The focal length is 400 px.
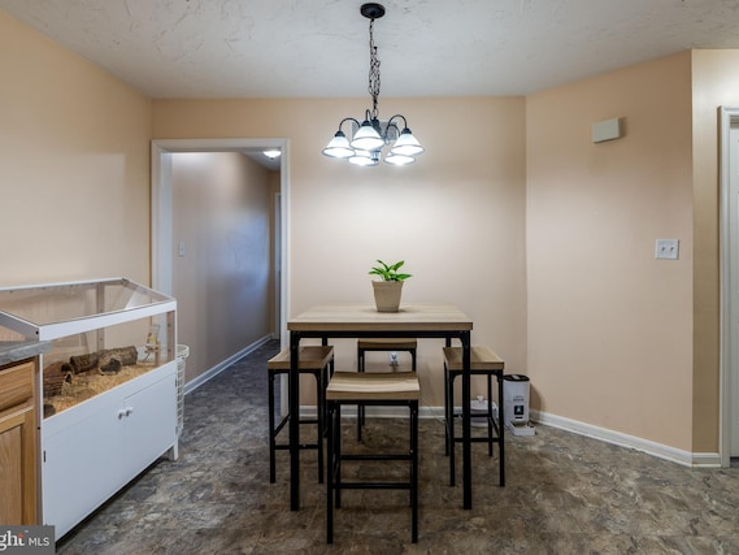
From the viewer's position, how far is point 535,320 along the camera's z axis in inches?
122

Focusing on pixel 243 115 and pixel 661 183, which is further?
pixel 243 115

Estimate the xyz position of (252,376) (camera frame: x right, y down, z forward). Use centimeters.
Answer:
(-124, 106, 436)

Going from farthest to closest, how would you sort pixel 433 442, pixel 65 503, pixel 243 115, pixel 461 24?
pixel 243 115
pixel 433 442
pixel 461 24
pixel 65 503

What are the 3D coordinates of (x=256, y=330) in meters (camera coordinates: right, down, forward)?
(-1.60, 0.76, 5.81)

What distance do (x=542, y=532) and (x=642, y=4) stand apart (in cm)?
263

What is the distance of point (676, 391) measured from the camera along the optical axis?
2466 millimetres

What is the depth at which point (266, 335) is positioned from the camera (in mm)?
6270

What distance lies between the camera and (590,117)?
2812 millimetres

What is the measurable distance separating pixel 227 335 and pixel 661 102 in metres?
4.54

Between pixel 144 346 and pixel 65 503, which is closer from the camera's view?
pixel 65 503

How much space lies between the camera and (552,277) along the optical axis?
119 inches

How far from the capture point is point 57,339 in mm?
1788

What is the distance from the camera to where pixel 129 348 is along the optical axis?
2.34 m

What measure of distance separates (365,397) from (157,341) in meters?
1.41

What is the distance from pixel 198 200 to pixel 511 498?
12.0 feet

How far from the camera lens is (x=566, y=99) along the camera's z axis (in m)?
2.93

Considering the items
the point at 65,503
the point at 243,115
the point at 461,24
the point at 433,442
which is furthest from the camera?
the point at 243,115

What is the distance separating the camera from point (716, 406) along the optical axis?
239 centimetres

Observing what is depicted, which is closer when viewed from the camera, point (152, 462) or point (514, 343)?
point (152, 462)

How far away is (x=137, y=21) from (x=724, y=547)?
3.83 m

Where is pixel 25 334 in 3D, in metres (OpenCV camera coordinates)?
(-1.32, 0.22, 1.59)

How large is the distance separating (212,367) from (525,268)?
3.31 meters
